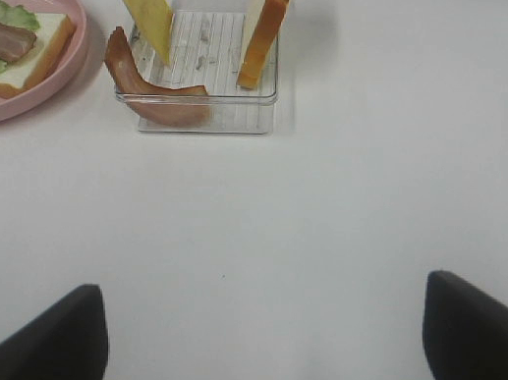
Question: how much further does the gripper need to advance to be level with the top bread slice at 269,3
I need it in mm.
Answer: 309

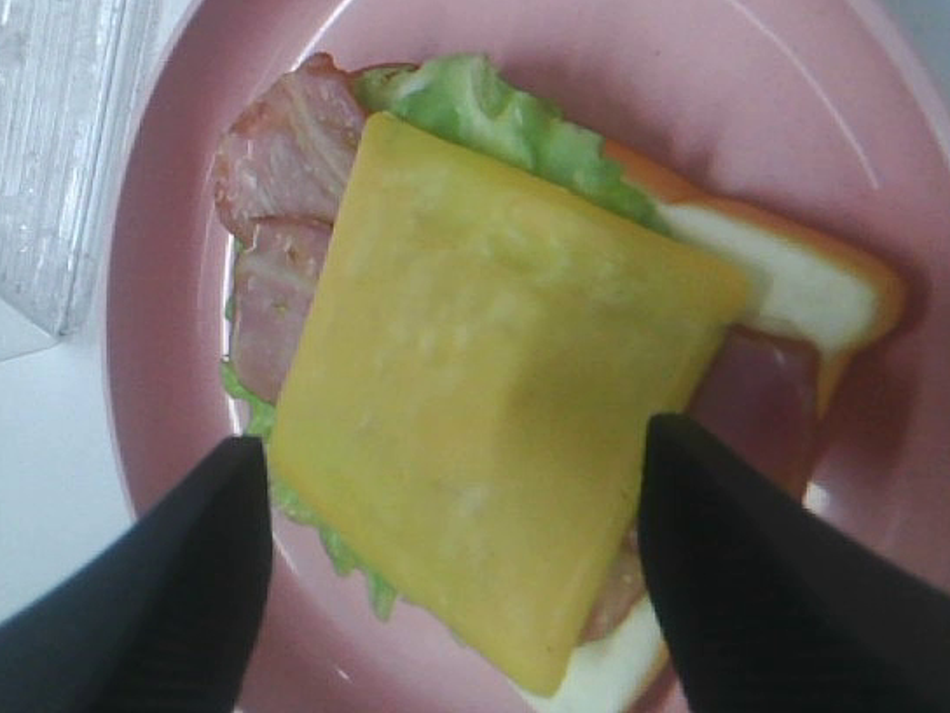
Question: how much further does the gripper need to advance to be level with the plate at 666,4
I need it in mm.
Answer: 69

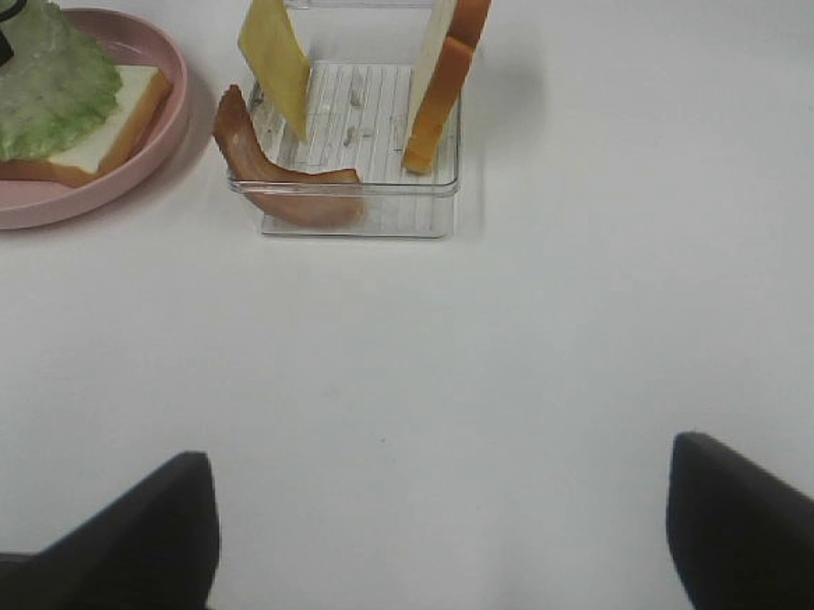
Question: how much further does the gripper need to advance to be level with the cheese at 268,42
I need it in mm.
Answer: 386

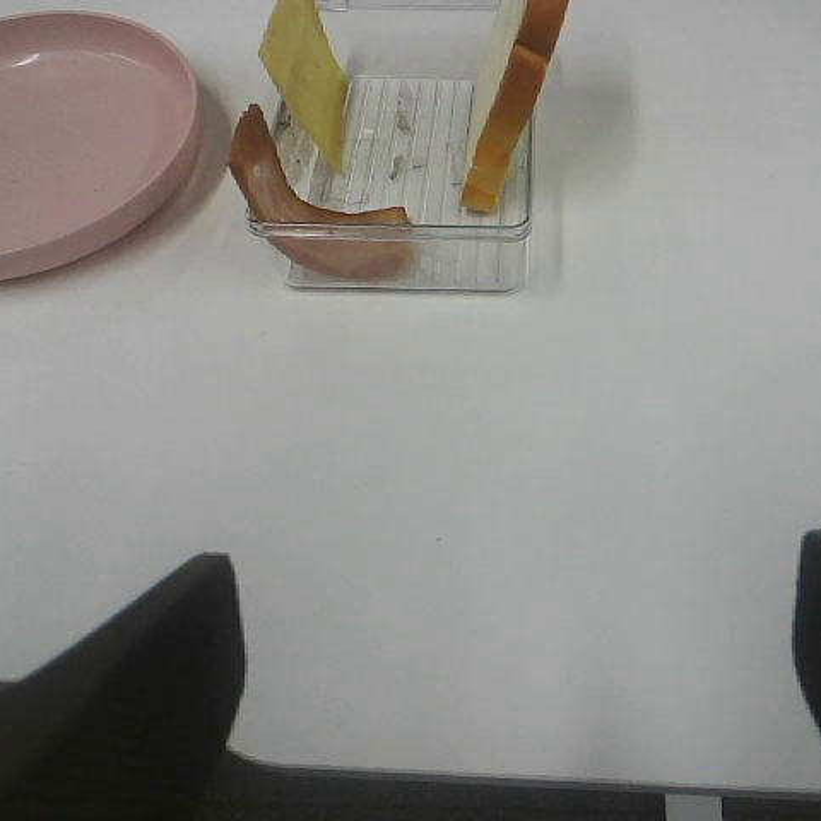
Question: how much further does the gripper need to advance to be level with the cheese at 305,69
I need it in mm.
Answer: 392

